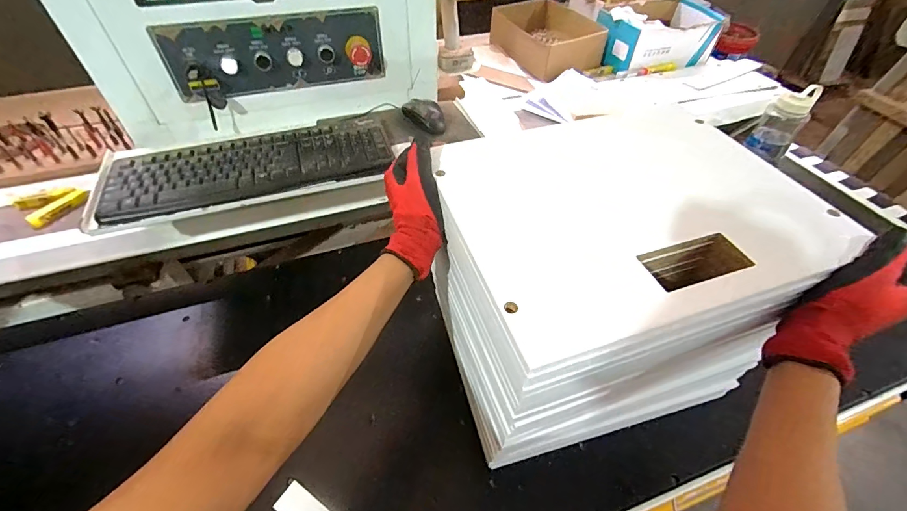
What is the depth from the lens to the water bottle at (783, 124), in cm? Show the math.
Edge pixels: (814, 84), (763, 158)
True size across the view: about 21.7 cm
Size in pixels = sqrt((814 - 763)^2 + (158 - 84)^2) = 90 px
Focal length: about 390 px
Distance = focal length * true size / size in pixels = 390 * 21.7 / 90 = 94.0 cm
